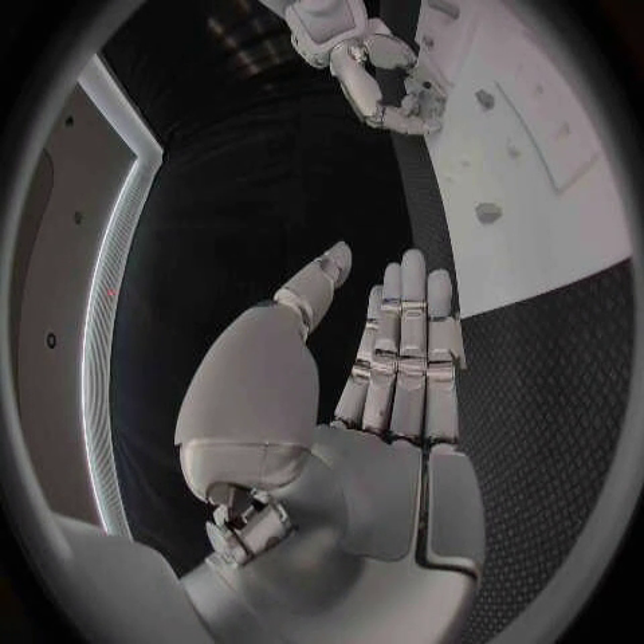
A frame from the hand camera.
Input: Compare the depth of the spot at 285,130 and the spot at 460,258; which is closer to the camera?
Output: spot at 460,258
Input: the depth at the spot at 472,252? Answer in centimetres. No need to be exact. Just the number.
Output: 18
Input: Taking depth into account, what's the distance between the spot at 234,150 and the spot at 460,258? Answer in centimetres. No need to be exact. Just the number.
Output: 137
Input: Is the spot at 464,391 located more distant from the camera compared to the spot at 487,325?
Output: yes
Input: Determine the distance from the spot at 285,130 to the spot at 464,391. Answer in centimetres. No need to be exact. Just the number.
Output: 134
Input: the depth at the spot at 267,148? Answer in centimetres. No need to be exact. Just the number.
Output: 90
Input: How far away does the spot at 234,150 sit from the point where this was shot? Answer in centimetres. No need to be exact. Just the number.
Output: 93
